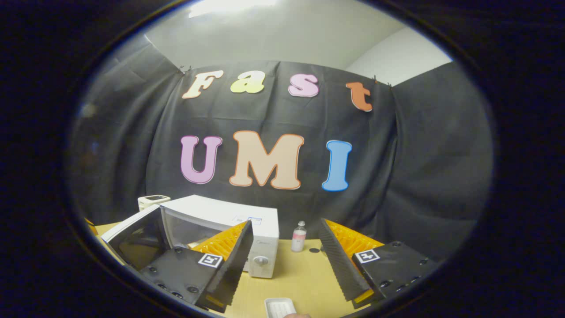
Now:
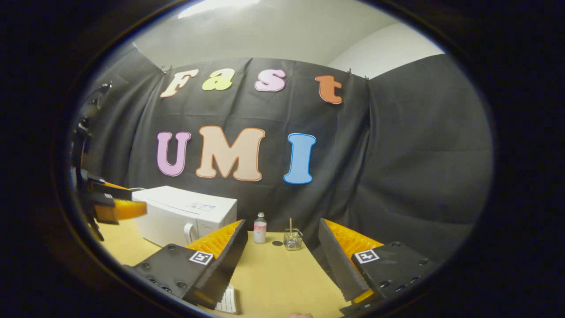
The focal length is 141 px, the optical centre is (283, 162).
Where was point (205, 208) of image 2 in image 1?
[252, 221]
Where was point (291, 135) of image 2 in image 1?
[329, 142]
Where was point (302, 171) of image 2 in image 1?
[339, 178]
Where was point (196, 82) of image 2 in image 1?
[222, 84]
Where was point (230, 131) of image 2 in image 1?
[267, 137]
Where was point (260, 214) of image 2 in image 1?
[301, 223]
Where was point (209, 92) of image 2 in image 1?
[239, 95]
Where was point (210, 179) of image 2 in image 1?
[245, 187]
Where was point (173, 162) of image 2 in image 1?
[200, 169]
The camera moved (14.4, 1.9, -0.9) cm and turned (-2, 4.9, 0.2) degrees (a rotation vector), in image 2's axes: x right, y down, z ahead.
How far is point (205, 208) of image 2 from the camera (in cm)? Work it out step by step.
In image 1: (252, 221)
Lens distortion: too large to triangulate
Estimated depth: about 42.4 cm
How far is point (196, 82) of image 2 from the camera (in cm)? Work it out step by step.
In image 1: (222, 84)
Lens distortion: too large to triangulate
Estimated depth: about 69.5 cm
